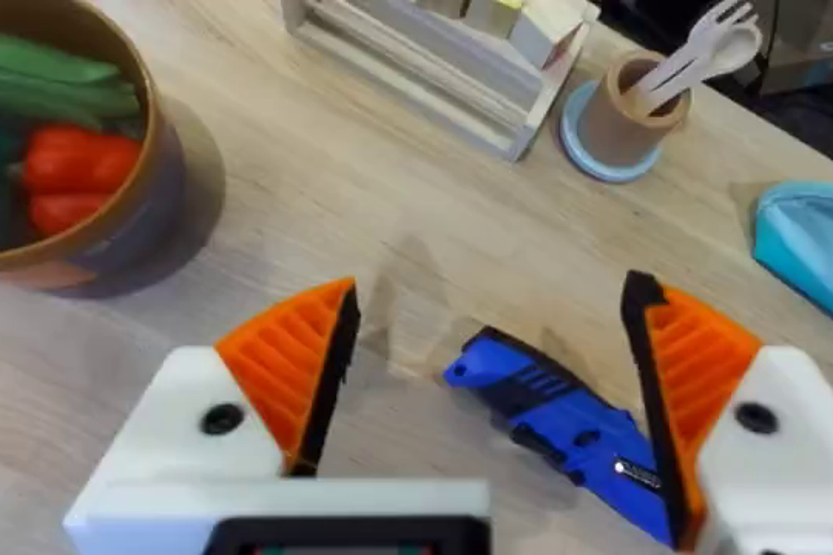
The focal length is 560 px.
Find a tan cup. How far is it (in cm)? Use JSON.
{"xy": [639, 94], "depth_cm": 37.0}
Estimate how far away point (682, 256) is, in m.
0.417
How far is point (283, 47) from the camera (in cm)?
38.5
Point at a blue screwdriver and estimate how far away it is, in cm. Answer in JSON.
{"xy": [573, 424], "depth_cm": 32.6}
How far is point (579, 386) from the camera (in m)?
0.341
